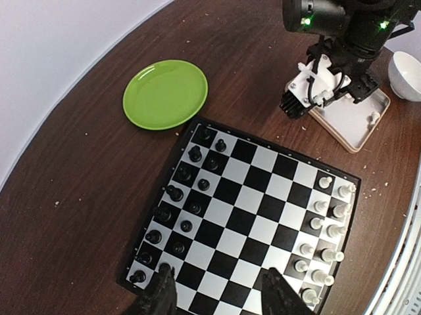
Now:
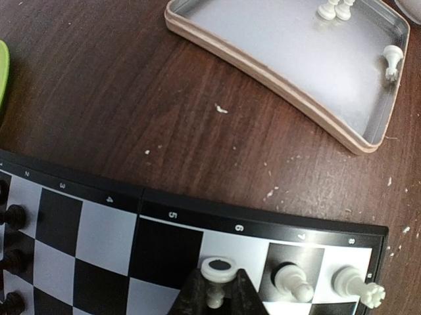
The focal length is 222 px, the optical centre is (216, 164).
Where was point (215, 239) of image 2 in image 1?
[301, 164]
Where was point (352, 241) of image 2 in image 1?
[345, 177]
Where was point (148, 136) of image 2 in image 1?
[278, 132]
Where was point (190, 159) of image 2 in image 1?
[292, 142]
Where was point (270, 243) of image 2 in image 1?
[318, 170]
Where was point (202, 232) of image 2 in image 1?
[298, 161]
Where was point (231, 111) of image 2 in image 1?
[306, 129]
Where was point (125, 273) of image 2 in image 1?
[270, 172]
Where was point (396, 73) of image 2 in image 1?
[374, 123]
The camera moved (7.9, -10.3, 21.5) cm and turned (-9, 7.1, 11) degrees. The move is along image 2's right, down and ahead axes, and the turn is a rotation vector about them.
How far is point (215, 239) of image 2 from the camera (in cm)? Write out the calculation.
In image 1: (301, 164)
Lens distortion: too large to triangulate
Estimated depth ≈ 9.9 cm
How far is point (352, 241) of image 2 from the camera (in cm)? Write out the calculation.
In image 1: (345, 177)
Lens distortion: too large to triangulate
Estimated depth ≈ 10.0 cm
